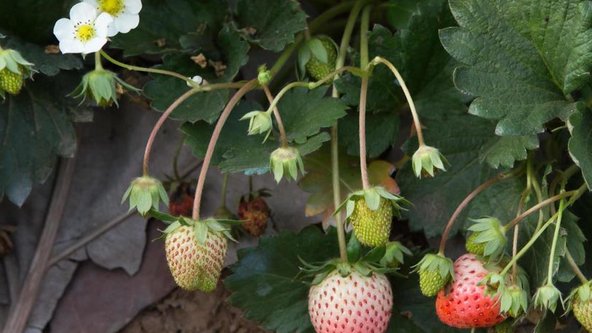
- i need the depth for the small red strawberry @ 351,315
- 50.6 cm
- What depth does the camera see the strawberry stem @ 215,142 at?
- 51.6 cm
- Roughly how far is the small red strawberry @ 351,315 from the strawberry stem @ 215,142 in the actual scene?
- 8.1 cm
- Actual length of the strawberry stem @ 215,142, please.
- 5.6 cm
